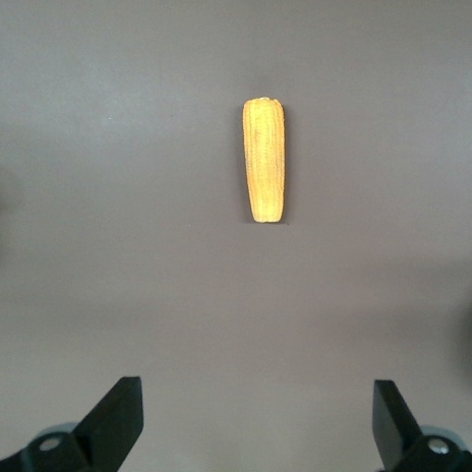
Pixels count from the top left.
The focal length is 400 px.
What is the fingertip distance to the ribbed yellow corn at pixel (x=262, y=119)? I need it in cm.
37.8 centimeters
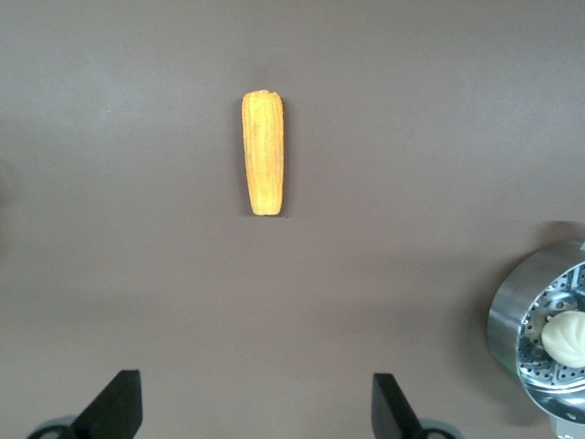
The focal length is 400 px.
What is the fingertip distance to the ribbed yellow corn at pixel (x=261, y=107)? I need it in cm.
38.2 centimeters
